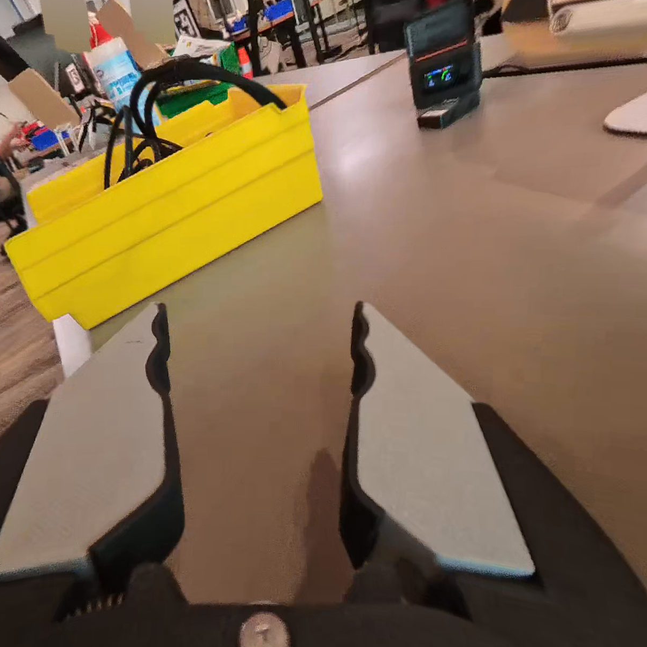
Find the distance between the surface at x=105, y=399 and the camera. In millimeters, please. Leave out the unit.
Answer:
85
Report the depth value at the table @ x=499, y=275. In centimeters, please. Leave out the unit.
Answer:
27.5
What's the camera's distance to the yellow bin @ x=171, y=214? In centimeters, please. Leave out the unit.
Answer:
36.4
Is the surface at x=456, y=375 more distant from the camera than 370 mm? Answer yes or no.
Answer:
no
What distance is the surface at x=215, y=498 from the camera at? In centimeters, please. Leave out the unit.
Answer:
20.1
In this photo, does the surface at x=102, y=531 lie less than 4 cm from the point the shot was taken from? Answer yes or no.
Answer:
no
